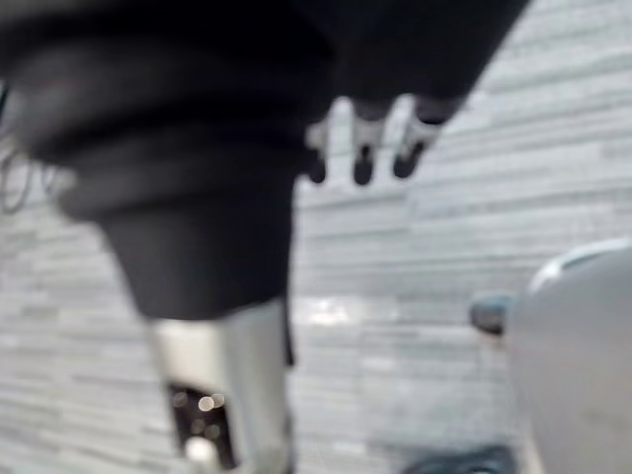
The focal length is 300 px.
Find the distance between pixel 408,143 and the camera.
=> 15.6 cm.
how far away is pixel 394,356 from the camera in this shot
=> 52.4 cm.
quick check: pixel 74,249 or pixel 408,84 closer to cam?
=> Pixel 408,84.
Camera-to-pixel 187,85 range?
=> 3.8 cm.
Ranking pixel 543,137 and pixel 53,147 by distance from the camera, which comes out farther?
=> Pixel 543,137.
